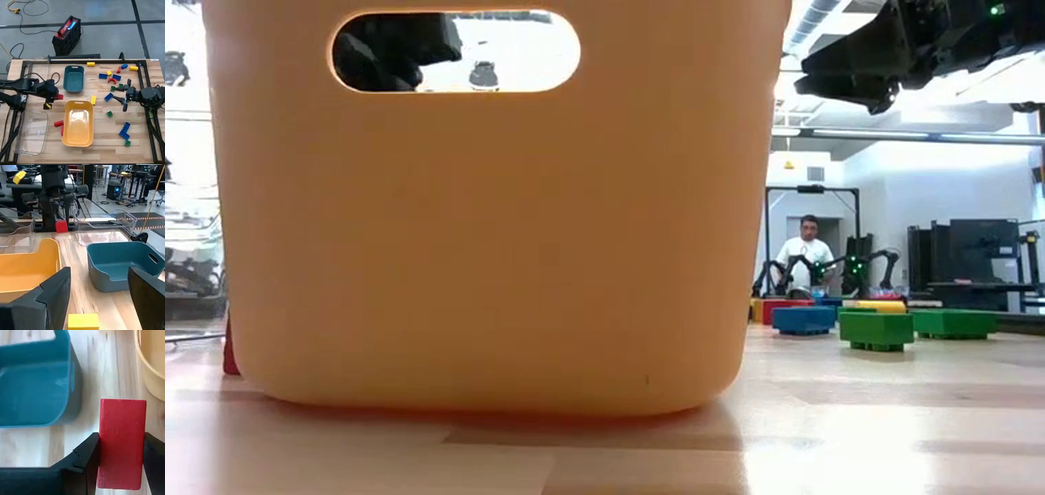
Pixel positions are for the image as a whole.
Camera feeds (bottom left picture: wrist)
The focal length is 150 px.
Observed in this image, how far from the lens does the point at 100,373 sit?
26.4cm

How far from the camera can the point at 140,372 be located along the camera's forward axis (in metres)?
0.240

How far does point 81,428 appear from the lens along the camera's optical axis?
0.843 feet

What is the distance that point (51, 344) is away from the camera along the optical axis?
0.252 meters

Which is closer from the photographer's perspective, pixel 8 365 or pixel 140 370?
pixel 140 370

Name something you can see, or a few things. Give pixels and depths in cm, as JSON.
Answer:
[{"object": "red block", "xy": [122, 429], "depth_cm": 9.2}]

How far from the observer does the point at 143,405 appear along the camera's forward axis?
0.089m

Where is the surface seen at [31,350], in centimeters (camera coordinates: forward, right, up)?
(27.3, -8.5, 10.6)

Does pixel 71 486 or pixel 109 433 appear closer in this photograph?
pixel 71 486

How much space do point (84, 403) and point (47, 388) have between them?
0.250ft

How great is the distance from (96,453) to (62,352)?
0.227 metres

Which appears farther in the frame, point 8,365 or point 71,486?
point 8,365

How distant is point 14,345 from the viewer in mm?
266

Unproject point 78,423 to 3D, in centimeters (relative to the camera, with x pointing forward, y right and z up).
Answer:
(26.0, -0.6, -1.9)

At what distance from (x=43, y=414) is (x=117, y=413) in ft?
0.691

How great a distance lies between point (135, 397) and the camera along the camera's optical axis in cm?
23.6

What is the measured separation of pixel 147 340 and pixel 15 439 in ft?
0.964

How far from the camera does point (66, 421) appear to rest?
23.6 centimetres
